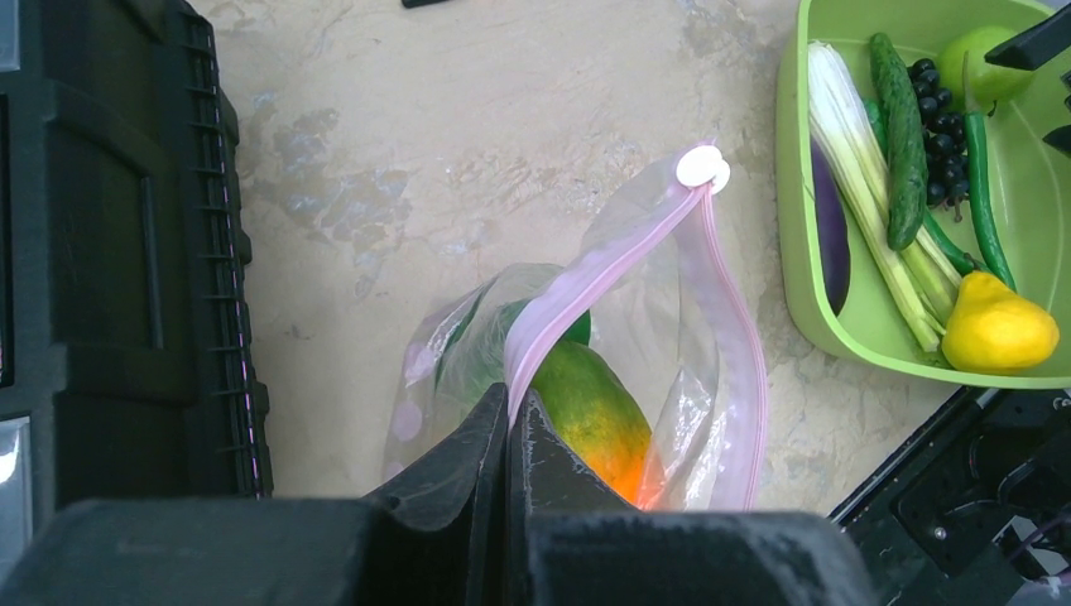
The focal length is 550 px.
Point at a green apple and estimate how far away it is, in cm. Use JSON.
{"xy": [998, 82], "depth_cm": 48.5}
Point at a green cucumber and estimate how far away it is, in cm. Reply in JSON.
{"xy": [908, 173], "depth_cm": 45.5}
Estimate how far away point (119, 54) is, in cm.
28.6
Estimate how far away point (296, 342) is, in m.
0.419
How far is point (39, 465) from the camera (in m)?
0.200
